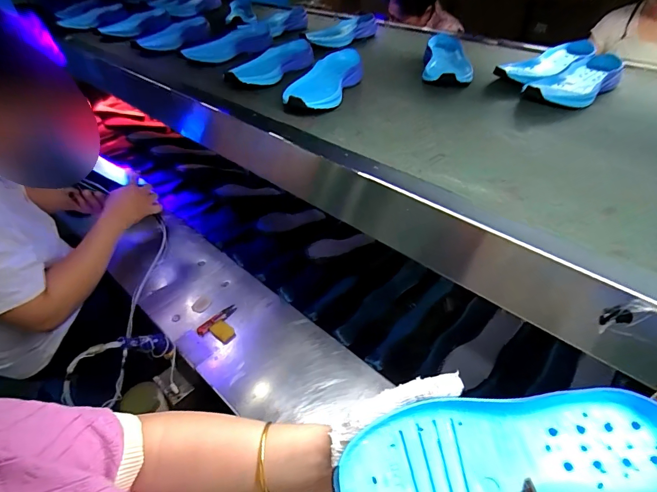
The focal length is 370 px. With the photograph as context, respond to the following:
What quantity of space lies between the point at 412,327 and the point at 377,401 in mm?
629

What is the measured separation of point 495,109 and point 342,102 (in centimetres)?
28.2

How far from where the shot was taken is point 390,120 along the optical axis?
659mm

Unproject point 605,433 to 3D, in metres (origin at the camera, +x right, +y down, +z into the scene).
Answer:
(0.217, 0.147, 0.292)

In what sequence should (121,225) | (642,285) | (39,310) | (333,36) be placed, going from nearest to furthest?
(642,285), (39,310), (121,225), (333,36)

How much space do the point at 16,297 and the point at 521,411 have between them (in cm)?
83.2

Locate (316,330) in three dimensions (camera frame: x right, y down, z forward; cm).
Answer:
(-2.6, 18.4, 80.8)

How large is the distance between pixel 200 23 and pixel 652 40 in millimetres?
1411

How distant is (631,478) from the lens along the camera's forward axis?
27.1 cm

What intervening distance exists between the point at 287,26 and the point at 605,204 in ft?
3.427

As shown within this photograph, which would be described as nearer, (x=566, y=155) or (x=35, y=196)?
(x=566, y=155)

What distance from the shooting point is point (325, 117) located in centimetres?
64.6

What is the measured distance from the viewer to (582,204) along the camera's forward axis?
1.467 feet

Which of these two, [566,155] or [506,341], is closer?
[566,155]

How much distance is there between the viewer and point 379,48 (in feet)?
3.249

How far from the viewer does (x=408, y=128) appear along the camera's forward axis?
2.053 ft

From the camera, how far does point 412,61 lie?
90.7 cm

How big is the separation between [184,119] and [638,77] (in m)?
0.964

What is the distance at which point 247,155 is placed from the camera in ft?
2.146

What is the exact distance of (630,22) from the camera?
1219 mm

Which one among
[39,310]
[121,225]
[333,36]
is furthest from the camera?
[333,36]

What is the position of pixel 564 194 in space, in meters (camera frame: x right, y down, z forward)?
(0.294, -0.064, 0.465)

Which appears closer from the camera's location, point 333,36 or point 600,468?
point 600,468
